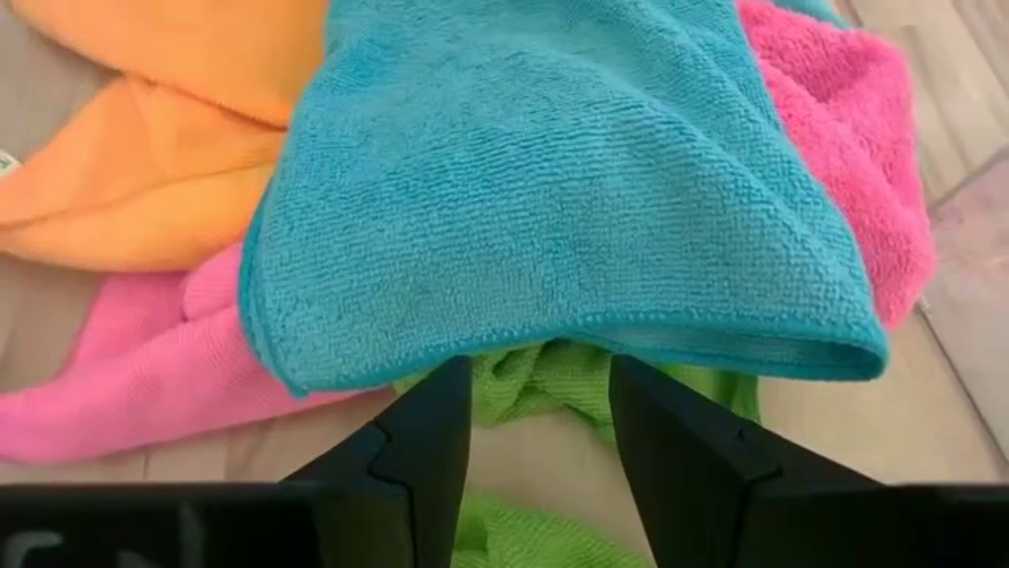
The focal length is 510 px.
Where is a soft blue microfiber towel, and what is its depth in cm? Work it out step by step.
Position in the image: (544, 186)
Edge pixels: (264, 198), (817, 183)
Size in pixels = sqrt((817 - 264)^2 + (198 - 183)^2) = 553 px
True size: about 16.4 cm
Depth = focal length * true size / size in pixels = 510 * 16.4 / 553 = 15.1 cm
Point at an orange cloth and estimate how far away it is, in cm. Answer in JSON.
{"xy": [131, 199], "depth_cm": 19.3}
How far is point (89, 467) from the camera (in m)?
0.188
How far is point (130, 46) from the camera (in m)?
0.243
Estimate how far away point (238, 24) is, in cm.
25.5
